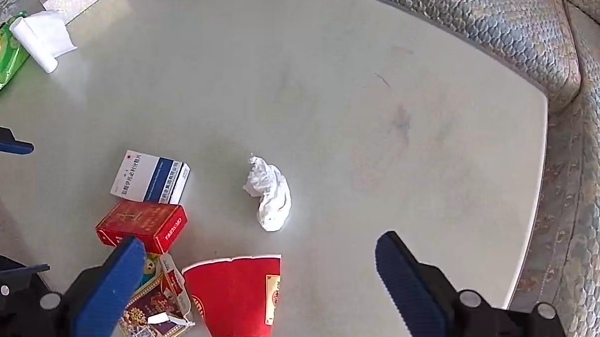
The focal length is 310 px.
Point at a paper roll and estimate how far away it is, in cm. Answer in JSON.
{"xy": [46, 38], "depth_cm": 44.1}
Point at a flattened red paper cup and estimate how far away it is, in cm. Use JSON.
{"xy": [241, 305], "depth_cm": 25.0}
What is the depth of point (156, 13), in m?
0.516
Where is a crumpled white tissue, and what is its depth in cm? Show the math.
Position in the image: (271, 194)
Opposite edges: (253, 155), (283, 226)
Apparent size = sqrt((283 - 253)**2 + (226 - 155)**2) = 77 px
Real size ~ 7.9 cm
Distance = focal length * real size / apparent size = 310 * 7.9 / 77 = 31.8 cm
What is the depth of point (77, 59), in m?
0.490
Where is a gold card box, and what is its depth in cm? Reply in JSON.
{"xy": [144, 314], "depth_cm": 25.4}
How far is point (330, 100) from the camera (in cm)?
39.0
